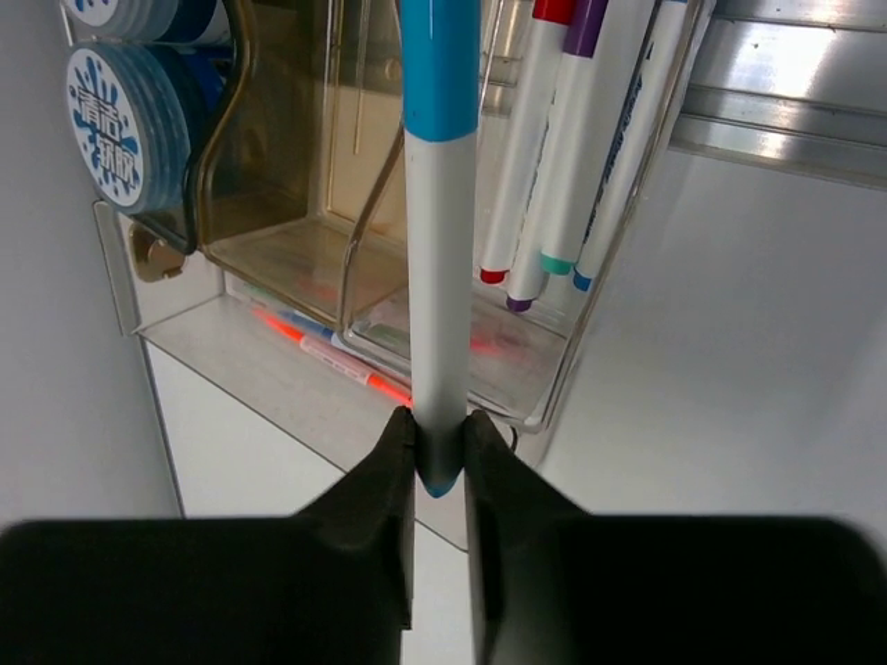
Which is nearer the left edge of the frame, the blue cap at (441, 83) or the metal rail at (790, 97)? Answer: The blue cap.
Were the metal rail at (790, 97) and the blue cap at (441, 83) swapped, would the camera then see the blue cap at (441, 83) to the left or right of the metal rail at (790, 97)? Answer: Right.
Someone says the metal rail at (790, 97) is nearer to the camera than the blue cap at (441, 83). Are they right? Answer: No.
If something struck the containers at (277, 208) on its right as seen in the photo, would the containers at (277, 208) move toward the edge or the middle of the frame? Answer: The edge.
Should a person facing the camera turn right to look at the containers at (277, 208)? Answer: Yes.
